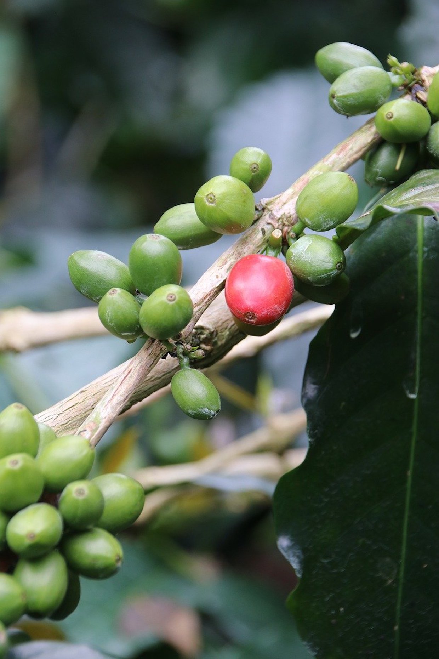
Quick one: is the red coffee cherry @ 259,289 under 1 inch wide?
Yes

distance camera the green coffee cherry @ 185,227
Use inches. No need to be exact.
8 inches

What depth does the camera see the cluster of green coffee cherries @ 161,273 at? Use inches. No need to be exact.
8 inches

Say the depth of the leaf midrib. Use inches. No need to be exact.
9 inches

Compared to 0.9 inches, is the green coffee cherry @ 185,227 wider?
No

